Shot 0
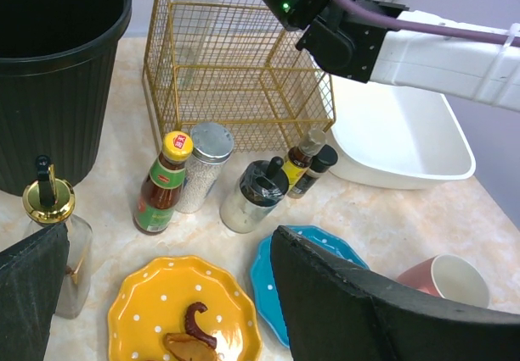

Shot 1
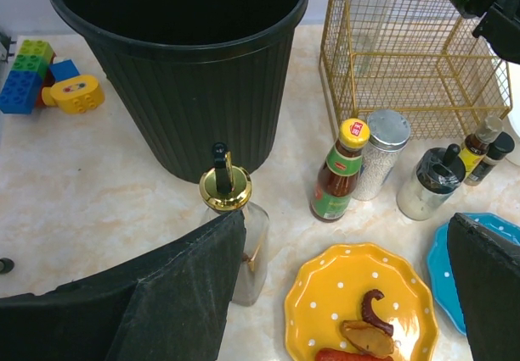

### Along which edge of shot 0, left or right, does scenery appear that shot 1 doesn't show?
Right

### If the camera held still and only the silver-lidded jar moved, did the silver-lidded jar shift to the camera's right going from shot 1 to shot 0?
No

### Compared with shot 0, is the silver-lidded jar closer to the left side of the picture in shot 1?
No

